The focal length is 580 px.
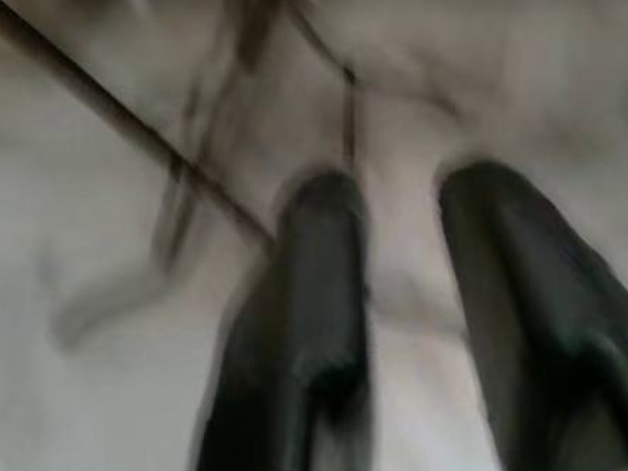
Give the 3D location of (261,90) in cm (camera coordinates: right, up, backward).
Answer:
(-7.7, 21.7, -85.0)

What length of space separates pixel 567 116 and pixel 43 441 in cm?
96.4

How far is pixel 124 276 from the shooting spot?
3.101 feet

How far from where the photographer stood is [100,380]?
0.952 metres

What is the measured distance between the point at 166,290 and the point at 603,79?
2.461 feet

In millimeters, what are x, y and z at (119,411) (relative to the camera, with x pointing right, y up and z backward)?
(-304, -276, -942)

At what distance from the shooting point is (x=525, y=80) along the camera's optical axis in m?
0.813

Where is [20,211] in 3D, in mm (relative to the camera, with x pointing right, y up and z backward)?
(-479, 40, -973)

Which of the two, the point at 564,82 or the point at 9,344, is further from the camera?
the point at 9,344

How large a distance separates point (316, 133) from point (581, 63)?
41.3 centimetres

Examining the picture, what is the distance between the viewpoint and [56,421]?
0.961 meters

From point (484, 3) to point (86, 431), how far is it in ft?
2.992

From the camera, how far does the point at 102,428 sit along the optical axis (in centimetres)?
94.7

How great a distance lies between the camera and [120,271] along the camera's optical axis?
946mm

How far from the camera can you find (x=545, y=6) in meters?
0.804

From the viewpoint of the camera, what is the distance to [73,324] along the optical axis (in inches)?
37.80

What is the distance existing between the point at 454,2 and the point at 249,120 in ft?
1.176

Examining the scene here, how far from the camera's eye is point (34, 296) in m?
0.973

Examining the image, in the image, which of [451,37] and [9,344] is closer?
[451,37]

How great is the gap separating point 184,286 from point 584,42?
0.721 meters
